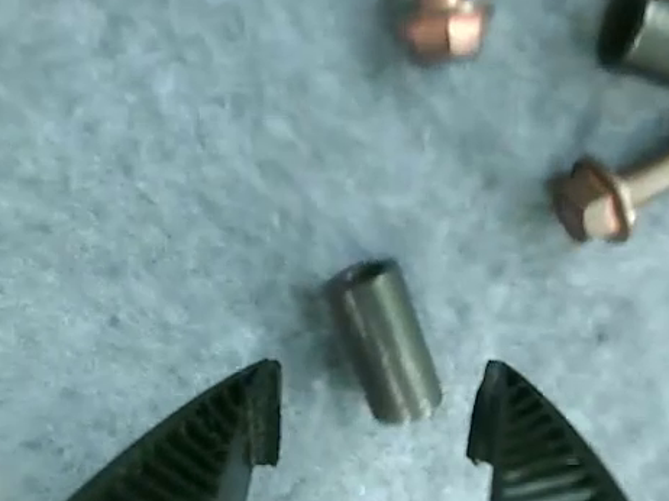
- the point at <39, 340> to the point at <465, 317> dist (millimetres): 100
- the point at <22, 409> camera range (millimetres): 155
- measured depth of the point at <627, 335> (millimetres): 161
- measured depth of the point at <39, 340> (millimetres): 152
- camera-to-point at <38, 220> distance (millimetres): 146
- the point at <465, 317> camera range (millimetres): 158
